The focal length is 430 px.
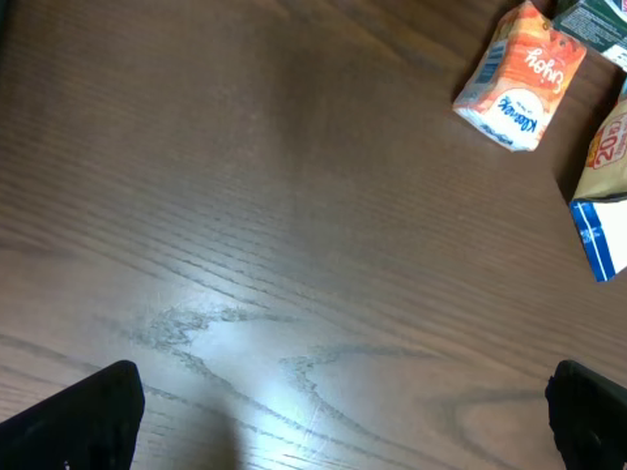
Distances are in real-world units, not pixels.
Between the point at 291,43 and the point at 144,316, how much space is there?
7.63 inches

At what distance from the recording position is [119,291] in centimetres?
27.3

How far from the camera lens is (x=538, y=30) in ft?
0.780

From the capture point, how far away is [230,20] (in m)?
0.255

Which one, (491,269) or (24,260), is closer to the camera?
(24,260)

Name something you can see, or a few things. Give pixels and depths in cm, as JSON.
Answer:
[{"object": "dark green packet", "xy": [611, 20], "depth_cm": 22.7}]

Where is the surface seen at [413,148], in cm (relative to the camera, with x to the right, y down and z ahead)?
(6.6, -5.7, 27.4)

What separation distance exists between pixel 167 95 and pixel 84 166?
0.214 feet

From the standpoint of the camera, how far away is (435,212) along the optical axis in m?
0.282

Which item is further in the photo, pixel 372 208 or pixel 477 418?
pixel 477 418

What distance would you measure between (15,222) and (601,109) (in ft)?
1.267

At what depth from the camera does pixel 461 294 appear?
0.292 meters

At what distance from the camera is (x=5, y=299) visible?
0.268 meters

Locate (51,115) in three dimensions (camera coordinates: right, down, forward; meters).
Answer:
(-0.152, -0.069, 0.254)

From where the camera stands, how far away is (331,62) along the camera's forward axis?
10.34 inches

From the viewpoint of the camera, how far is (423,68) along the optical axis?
0.878 feet

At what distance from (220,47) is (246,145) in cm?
5.9

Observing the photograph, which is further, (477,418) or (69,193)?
(477,418)
